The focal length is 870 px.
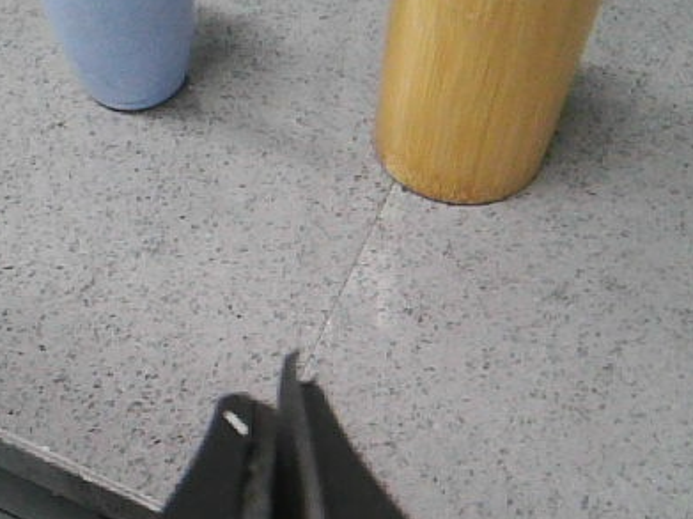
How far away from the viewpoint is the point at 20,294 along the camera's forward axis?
1.191 feet

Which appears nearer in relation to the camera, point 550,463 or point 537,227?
point 550,463

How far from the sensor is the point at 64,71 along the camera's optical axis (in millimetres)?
446

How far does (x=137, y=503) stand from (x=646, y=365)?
8.01 inches

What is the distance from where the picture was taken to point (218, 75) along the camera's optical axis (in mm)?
450

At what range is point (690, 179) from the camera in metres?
0.422

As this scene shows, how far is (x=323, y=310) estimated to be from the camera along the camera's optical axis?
1.206ft

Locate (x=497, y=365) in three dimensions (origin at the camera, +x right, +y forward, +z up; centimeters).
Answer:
(5.9, 35.8, -4.2)

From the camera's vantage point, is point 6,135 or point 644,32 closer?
point 6,135

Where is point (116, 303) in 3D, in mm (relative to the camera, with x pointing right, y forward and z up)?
(-98, 364, -19)

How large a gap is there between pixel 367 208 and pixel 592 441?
0.446 ft

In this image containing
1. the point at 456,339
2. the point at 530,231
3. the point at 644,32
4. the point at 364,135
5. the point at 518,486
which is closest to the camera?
the point at 518,486

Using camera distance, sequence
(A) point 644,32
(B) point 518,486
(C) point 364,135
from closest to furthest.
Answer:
(B) point 518,486 → (C) point 364,135 → (A) point 644,32

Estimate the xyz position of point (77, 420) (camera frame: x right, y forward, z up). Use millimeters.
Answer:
(-103, 331, -62)

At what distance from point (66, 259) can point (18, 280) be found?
2.2 centimetres

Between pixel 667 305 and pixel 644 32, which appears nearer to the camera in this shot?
pixel 667 305

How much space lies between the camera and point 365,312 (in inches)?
14.50

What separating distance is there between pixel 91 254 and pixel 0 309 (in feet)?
0.147

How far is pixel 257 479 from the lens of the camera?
91 millimetres

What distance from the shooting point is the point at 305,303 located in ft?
1.210

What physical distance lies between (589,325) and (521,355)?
33 mm

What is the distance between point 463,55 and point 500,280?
0.327 ft

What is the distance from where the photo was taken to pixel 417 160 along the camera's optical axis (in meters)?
0.392
